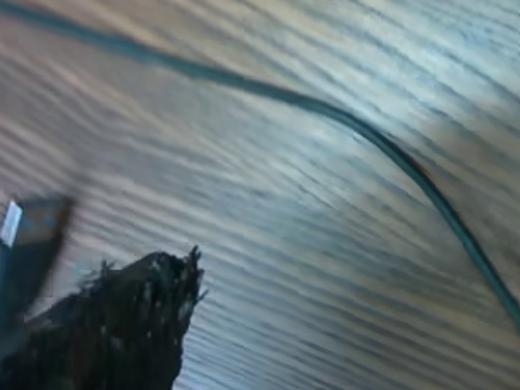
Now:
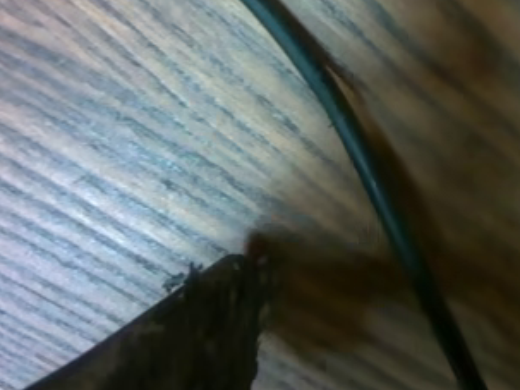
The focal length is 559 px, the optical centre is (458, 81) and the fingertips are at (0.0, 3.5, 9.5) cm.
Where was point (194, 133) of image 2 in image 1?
[337, 222]
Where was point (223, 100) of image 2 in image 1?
[352, 201]
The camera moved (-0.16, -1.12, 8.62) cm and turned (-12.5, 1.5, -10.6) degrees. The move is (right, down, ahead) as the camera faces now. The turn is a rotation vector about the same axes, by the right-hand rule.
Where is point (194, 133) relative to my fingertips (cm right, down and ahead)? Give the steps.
Same point in image 1: (337, 222)
Lens distortion: small
With the camera's turn undone = (337, 222) rotated by (12.5, -1.5, 10.6) degrees = (313, 73)
Disparity in x = 313 − 194 = 119 px
Pixels from centre = 313 − 458 = -145 px
Depth = (focal length × move right − pixels from centre × move ahead) ÷ disparity = (559 × (-0.16) − (-145) × 8.62) ÷ 119 = (-89.44 − (-1249.9)) ÷ 119 = 1160.46 ÷ 119 = 9.8 cm
Right of the camera = (x − centre x) × depth ÷ focal length = (194 − 458) × 9.8 ÷ 559 = -4.6 cm
Down from the camera = (y − centre y) × depth ÷ focal length = (133 − 81) × 9.8 ÷ 559 = 0.9 cm
From the fingertips = (right, down, depth) − fingertips = (-4.6, 0.9, 9.8) − (0.0, 3.5, 9.5) = (-4.6, -2.6, 0.3) cm
Between the fingers? no
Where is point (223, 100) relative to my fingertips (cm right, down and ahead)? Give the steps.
Same point in image 1: (352, 201)
Lens distortion: small
With the camera's turn undone = (352, 201) rotated by (12.5, -1.5, 10.6) degrees = (330, 56)
Disparity in x = 330 − 223 = 107 px
Pixels from centre = 330 − 458 = -128 px
Depth = (focal length × move right − pixels from centre × move ahead) ÷ disparity = (559 × (-0.16) − (-128) × 8.62) ÷ 107 = (-89.44 − (-1103.36)) ÷ 107 = 1013.92 ÷ 107 = 9.5 cm
Right of the camera = (x − centre x) × depth ÷ focal length = (223 − 458) × 9.5 ÷ 559 = -4.0 cm
Down from the camera = (y − centre y) × depth ÷ focal length = (100 − 81) × 9.5 ÷ 559 = 0.3 cm
From the fingertips = (right, down, depth) − fingertips = (-4.0, 0.3, 9.5) − (0.0, 3.5, 9.5) = (-4.0, -3.2, 0.0) cm
Between the fingers? no
